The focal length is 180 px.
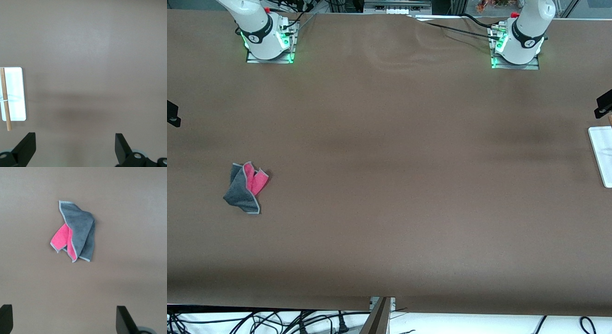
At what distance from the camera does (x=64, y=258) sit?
0.584m

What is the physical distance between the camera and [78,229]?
1.738 feet

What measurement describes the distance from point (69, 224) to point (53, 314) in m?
0.319

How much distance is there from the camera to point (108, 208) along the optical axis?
0.559 meters

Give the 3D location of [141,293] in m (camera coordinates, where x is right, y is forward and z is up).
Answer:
(0.200, 0.617, -0.148)

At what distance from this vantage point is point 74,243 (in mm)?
541

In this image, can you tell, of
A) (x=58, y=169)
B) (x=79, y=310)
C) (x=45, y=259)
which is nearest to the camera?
(x=58, y=169)

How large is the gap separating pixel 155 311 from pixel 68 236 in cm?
40.3

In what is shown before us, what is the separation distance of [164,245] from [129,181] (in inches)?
9.30

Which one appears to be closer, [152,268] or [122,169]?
[122,169]

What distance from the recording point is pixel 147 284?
0.611m

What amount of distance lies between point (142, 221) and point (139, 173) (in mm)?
147

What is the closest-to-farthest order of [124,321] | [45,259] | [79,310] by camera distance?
[124,321], [45,259], [79,310]

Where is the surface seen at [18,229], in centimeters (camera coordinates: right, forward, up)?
(-20.9, 55.9, 6.8)

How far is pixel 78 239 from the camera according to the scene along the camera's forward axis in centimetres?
53.6

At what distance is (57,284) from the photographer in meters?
0.600

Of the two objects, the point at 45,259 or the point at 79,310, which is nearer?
the point at 45,259

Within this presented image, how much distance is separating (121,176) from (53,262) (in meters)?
0.347

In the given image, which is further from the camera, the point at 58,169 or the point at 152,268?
the point at 152,268

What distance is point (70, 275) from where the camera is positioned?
595 millimetres

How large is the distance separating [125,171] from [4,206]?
1.293 ft

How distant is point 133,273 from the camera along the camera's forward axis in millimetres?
602

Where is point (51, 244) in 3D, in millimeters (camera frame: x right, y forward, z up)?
(-102, 563, 18)
